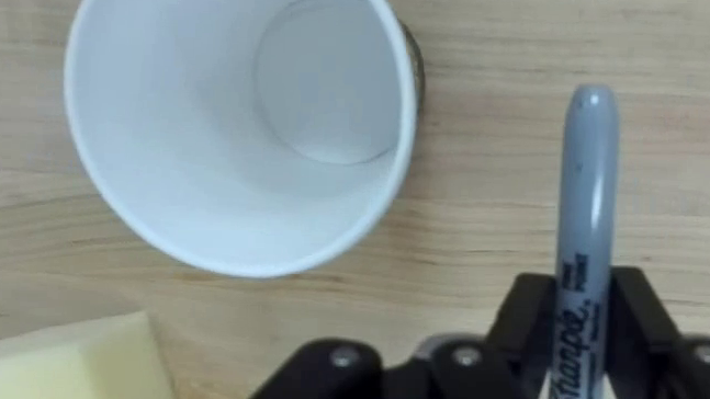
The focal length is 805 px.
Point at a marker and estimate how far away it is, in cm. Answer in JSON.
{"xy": [590, 172], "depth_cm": 16.0}
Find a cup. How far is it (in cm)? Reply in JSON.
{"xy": [182, 109], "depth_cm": 24.6}
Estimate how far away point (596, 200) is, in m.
0.160
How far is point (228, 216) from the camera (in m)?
0.235
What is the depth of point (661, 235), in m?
0.297
